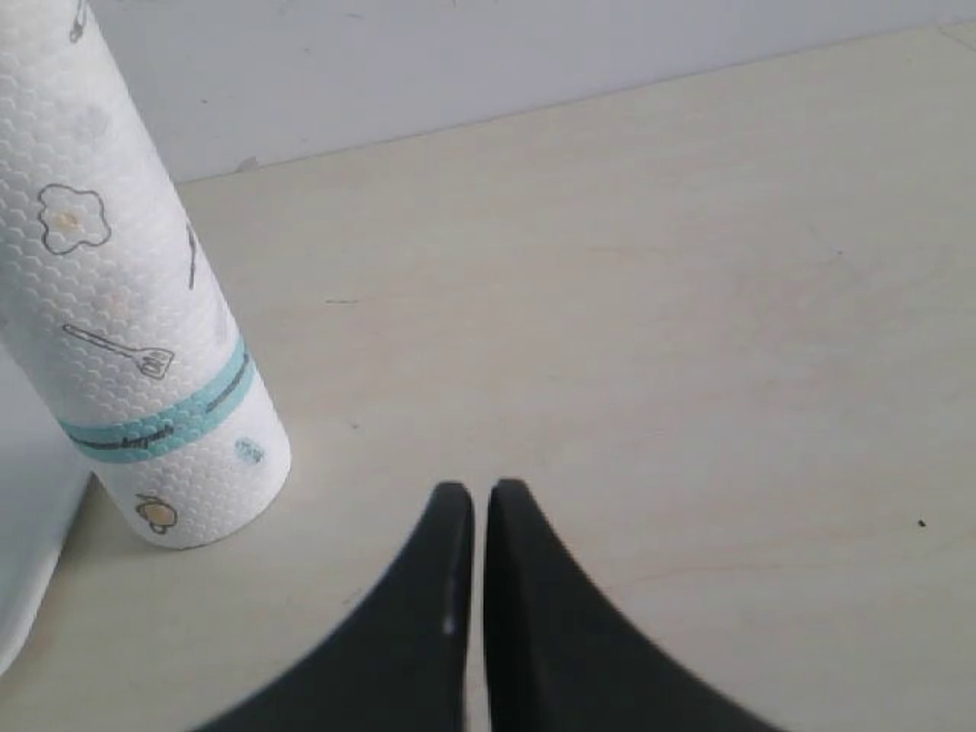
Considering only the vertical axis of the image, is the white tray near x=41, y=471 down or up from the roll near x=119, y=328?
down

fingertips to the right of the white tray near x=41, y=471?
Yes

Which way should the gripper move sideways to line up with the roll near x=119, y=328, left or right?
left

